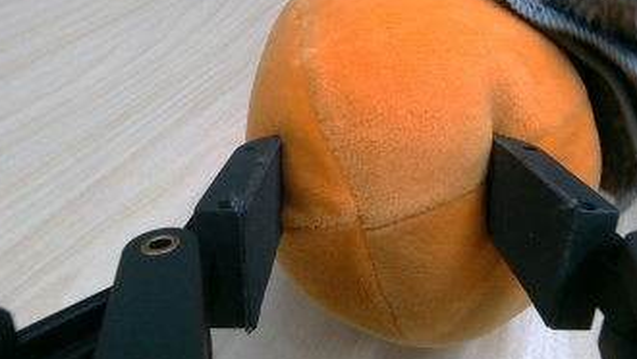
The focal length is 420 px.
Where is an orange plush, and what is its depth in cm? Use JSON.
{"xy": [406, 70], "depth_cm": 8.8}
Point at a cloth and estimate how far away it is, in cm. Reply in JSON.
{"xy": [618, 2], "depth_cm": 11.6}
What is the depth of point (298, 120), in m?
0.090
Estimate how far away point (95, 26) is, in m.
0.297
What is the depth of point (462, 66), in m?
0.090
